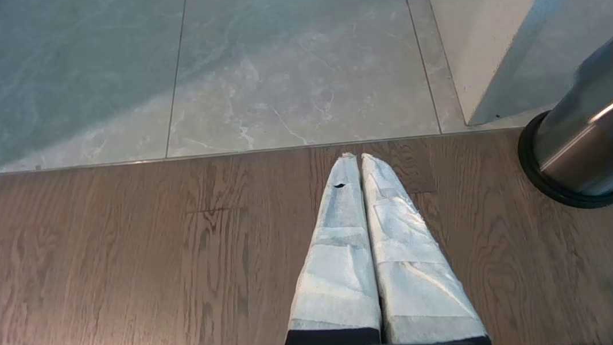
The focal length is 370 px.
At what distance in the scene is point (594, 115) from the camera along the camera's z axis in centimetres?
57.3

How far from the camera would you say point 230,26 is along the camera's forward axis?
39.69 inches

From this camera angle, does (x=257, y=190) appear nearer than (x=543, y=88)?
Yes

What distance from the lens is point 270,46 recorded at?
3.171 ft

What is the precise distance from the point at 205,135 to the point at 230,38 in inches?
11.73

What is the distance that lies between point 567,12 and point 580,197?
1.806 ft

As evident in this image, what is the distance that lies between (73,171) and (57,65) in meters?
0.33

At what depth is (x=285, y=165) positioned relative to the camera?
804 millimetres

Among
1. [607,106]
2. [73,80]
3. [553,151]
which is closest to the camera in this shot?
[607,106]

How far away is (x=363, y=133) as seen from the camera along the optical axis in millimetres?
828

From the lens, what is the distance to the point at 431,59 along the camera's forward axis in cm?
91.3

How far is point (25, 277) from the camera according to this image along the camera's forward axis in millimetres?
734

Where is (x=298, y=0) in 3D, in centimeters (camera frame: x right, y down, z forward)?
(-2.2, -46.8, 104.0)

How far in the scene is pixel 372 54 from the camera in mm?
933

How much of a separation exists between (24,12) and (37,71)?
0.24 m

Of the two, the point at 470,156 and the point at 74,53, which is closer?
the point at 470,156

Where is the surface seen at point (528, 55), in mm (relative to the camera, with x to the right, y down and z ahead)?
(545, -287, 897)
